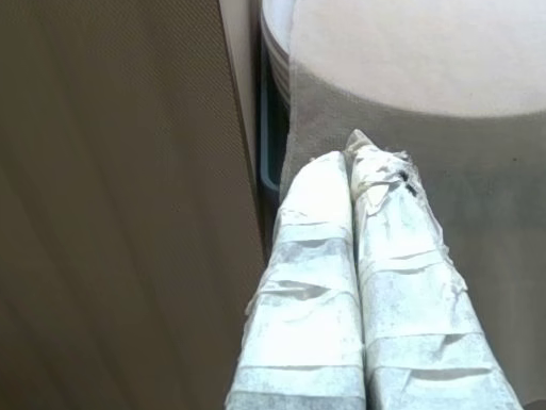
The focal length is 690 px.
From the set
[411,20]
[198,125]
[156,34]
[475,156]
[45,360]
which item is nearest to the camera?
[156,34]

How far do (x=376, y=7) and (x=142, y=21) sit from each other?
0.643ft

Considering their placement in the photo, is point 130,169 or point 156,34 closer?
point 156,34

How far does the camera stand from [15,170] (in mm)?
349

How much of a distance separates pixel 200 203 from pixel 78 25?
0.380 feet

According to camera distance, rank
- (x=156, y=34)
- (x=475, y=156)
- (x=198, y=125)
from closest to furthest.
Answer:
(x=156, y=34), (x=198, y=125), (x=475, y=156)

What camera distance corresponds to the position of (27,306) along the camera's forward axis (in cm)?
42.9

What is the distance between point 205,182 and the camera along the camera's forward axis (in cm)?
35.4

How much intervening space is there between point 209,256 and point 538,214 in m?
0.193

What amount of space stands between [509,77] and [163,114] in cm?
19.9

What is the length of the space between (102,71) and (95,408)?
0.309m

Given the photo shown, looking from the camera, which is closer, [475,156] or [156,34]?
[156,34]

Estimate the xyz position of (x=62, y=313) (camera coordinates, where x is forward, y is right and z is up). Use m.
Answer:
(0.435, -0.133, -0.069)

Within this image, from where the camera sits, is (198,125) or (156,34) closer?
(156,34)

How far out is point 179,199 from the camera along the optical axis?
363 mm

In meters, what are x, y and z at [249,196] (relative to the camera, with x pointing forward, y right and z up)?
(0.361, -0.012, 0.004)

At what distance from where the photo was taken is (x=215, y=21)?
28.8 centimetres

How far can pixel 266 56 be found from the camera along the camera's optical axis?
1.422ft

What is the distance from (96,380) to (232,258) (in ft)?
0.561

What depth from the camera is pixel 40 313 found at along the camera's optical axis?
435 mm

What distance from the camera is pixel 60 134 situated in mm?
332

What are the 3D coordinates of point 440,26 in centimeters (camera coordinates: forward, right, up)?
(41.9, 10.4, 11.1)

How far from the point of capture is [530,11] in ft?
1.408
